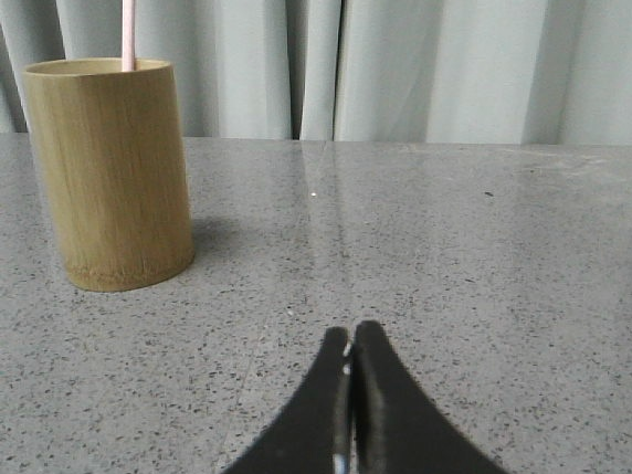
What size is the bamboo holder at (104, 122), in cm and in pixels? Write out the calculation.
Real span ≈ 14.7 cm
Edges: (96, 59), (126, 289)
Apparent span = sqrt((126 - 96)^2 + (289 - 59)^2) = 232 px
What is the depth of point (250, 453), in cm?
7.0
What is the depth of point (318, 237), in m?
0.409
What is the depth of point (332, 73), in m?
0.654
